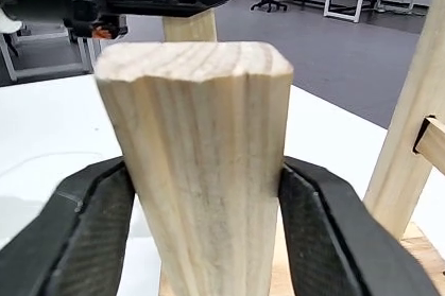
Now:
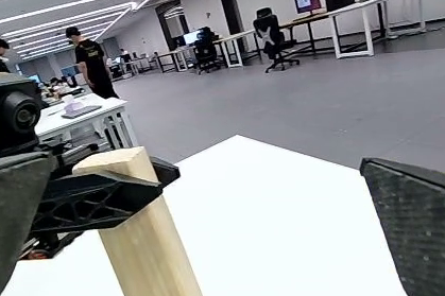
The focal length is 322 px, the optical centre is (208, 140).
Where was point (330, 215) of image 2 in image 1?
[314, 143]
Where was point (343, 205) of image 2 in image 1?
[327, 137]
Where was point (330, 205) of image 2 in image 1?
[315, 135]
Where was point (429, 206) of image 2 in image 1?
on the gripper
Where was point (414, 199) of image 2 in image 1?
on the gripper
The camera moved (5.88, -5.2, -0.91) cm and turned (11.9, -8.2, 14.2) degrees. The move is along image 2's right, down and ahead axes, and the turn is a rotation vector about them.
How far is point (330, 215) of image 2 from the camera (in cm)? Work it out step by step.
Match in image 1: (314, 143)
Lens distortion: small
Corrected for the turn = (314, 143) rotated by (-11.9, 8.2, -14.2) degrees = (376, 178)
Shift in x = 376 - 330 = 46 px
Pixels from centre = 376 - 208 = 168 px
Depth = (focal length * move right - pixels from centre * move ahead) / shift = (322 * 5.88 - 168 * (-0.91)) / 46 = (1893.36 - (-152.88)) / 46 = 2046.24 / 46 = 44.5 cm
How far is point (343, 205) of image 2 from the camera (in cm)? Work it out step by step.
Match in image 1: (327, 137)
Lens distortion: small
Corrected for the turn = (327, 137) rotated by (-11.9, 8.2, -14.2) degrees = (388, 168)
Shift in x = 388 - 343 = 45 px
Pixels from centre = 388 - 208 = 180 px
Depth = (focal length * move right - pixels from centre * move ahead) / shift = (322 * 5.88 - 180 * (-0.91)) / 45 = (1893.36 - (-163.8)) / 45 = 2057.16 / 45 = 45.7 cm
